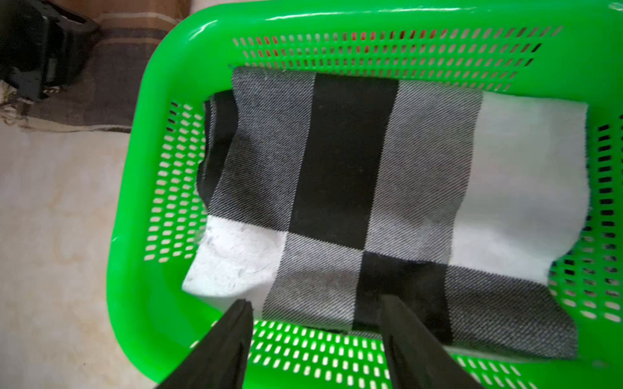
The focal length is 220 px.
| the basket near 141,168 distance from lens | 7.0 inches |
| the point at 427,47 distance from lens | 6.8 inches |
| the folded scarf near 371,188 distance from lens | 8.2 inches |
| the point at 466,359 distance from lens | 6.6 inches |
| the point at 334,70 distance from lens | 8.1 inches |
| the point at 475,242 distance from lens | 7.4 inches |
